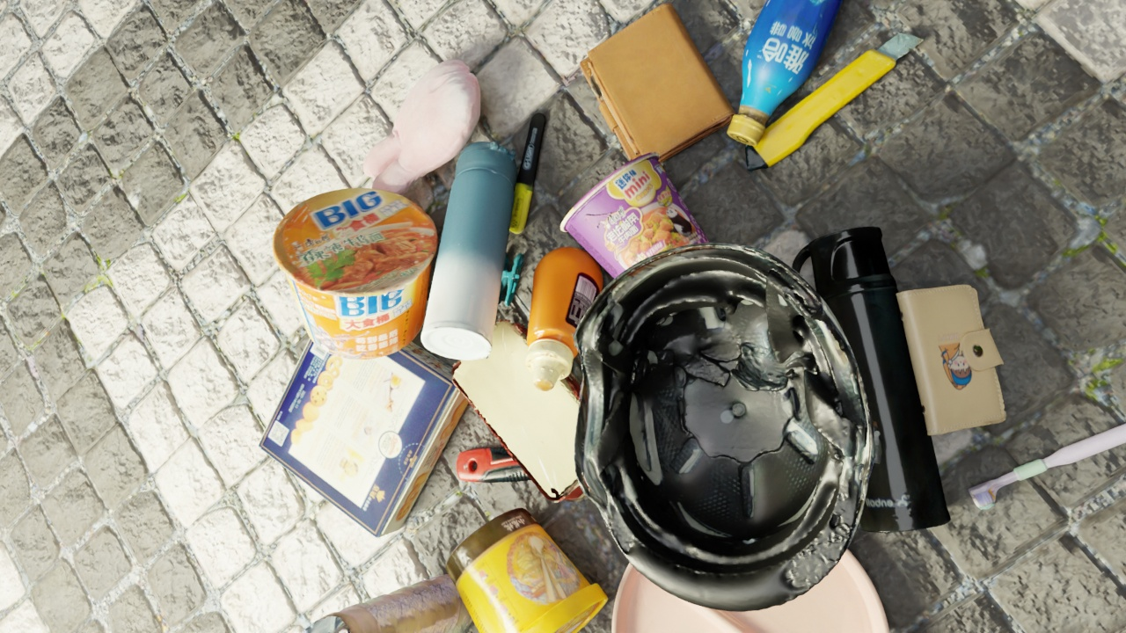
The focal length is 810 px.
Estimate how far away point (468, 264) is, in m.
0.728
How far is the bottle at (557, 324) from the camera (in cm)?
73.0
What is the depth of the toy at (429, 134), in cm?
82.7
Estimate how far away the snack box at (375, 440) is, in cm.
84.3
